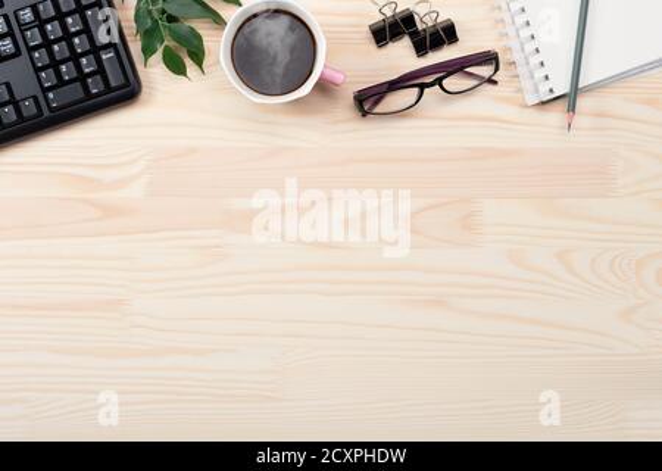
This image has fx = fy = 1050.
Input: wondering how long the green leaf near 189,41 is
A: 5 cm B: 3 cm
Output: A
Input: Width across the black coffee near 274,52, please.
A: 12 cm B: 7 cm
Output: B
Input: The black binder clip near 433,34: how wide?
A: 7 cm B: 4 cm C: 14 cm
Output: B
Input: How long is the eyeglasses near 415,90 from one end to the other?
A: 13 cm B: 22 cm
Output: A
